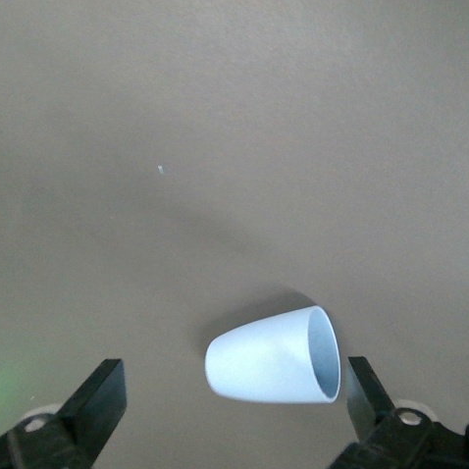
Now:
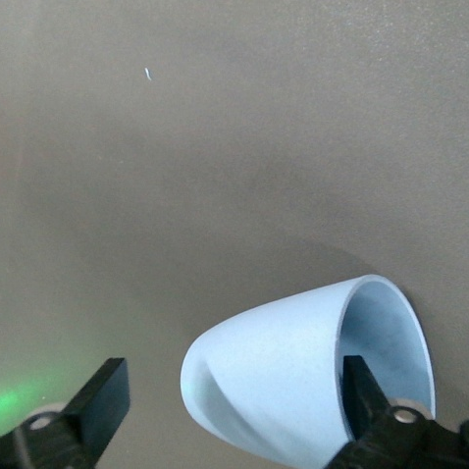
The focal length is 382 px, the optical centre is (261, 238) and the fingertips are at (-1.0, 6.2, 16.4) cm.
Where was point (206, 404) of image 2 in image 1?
[229, 393]
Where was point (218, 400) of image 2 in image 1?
[235, 391]
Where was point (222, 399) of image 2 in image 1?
[238, 390]
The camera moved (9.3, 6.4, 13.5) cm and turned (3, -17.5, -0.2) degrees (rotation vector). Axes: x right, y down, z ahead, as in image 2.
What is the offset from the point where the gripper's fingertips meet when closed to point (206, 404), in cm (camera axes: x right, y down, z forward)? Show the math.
Same point in image 1: (229, 393)
Lens distortion: small
Without the rotation = (229, 393) rotated by (-3, 17.5, 0.2) degrees = (347, 421)
Parallax in x = 347 - 206 = 141 px
Pixels from centre = 347 - 261 = 86 px
Depth = (focal length * move right - pixels from centre * move ahead) / parallax = (382 * 9.3 - 86 * 13.5) / 141 = (3552.6 - 1161) / 141 = 2391.6 / 141 = 17.0 cm
Right of the camera = (x - centre x) * depth / focal length = (206 - 261) * 17.0 / 382 = -2.4 cm
Down from the camera = (y - centre y) * depth / focal length = (404 - 238) * 17.0 / 382 = 7.4 cm
Offset = (right, down, depth) - fingertips = (-2.4, 7.4, 17.0) - (-1.0, 6.2, 16.4) = (-1.4, 1.2, 0.6) cm
Between the fingers? maybe
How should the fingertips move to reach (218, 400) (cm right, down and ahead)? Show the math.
Same point in image 1: (235, 391)
Lens distortion: small
Without the rotation = (235, 391) rotated by (-3, 17.5, 0.2) degrees = (354, 419)
Parallax in x = 354 - 218 = 136 px
Pixels from centre = 354 - 261 = 93 px
Depth = (focal length * move right - pixels from centre * move ahead) / parallax = (382 * 9.3 - 93 * 13.5) / 136 = (3552.6 - 1255.5) / 136 = 2297.1 / 136 = 16.9 cm
Right of the camera = (x - centre x) * depth / focal length = (218 - 261) * 16.9 / 382 = -1.9 cm
Down from the camera = (y - centre y) * depth / focal length = (400 - 238) * 16.9 / 382 = 7.2 cm
Offset = (right, down, depth) - fingertips = (-1.9, 7.2, 16.9) - (-1.0, 6.2, 16.4) = (-0.9, 1.0, 0.5) cm
Between the fingers? yes
